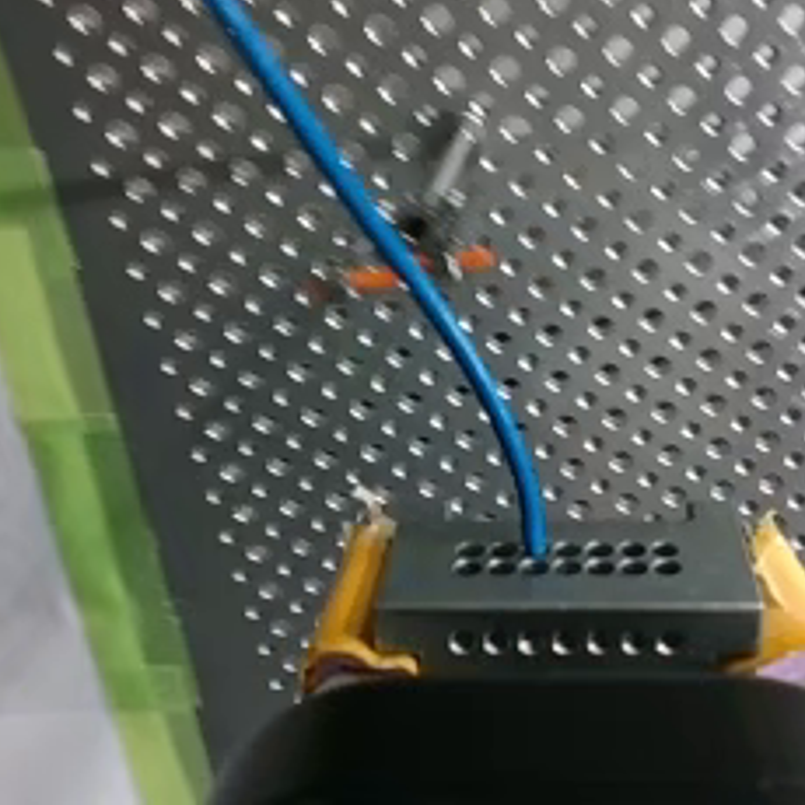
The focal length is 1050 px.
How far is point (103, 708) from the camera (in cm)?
49.6
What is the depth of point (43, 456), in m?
0.437
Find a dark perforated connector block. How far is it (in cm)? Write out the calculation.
Position in the image: (635, 603)
Edges: (383, 589), (757, 589)
Size in the image = 757 - 383 = 374 px
Real size ≈ 4.0 cm
Distance = focal length · real size / size in the image = 1050 · 4.0 / 374 = 11.2 cm
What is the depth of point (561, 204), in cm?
39.3
